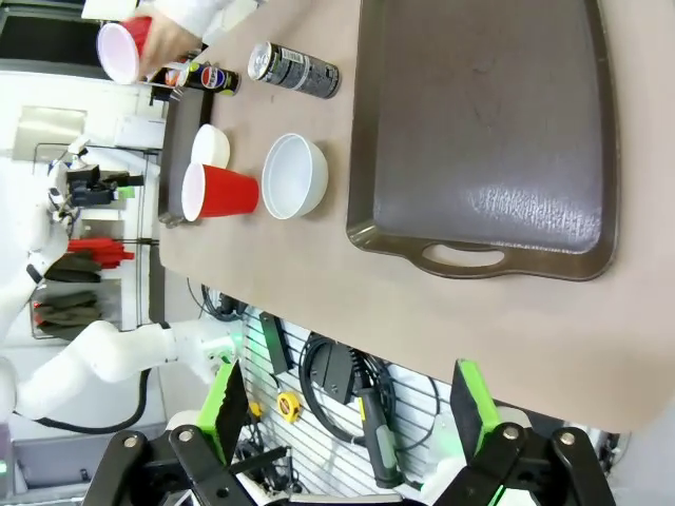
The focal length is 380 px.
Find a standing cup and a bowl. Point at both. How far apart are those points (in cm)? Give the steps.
Standing cup: pixel (218, 191), depth ≈ 56.7 cm
Bowl: pixel (292, 176), depth ≈ 54.4 cm
Gap across the image ≈ 12.0 cm
Depth gap = 56.7 - 54.4 = 2.3 cm
Total distance = √(gap across the image² + depth gap²) = √(12.0² + 2.3²) = 12.2 cm
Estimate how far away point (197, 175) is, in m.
0.582
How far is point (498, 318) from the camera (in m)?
0.327
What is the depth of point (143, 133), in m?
3.385
